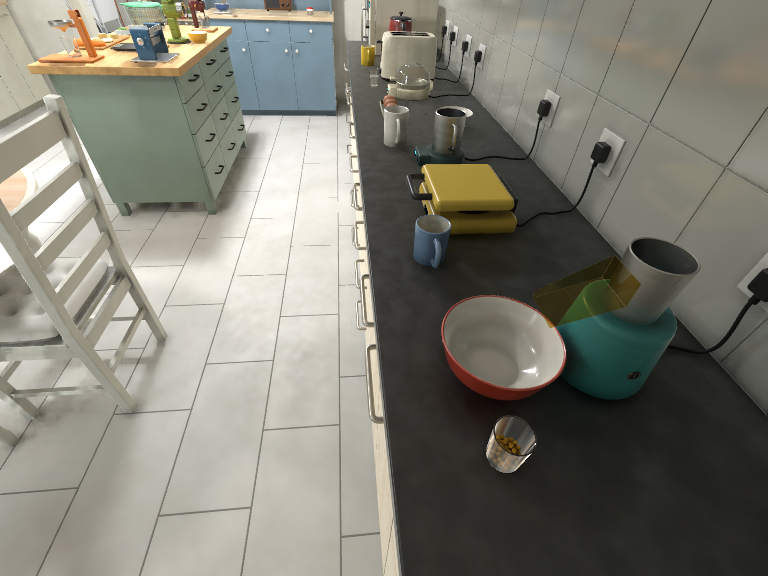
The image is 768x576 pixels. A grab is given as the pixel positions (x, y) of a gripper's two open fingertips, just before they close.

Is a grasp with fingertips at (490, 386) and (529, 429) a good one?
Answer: No

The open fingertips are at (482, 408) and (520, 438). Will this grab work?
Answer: No

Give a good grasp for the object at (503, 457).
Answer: [[482, 428], [535, 465]]

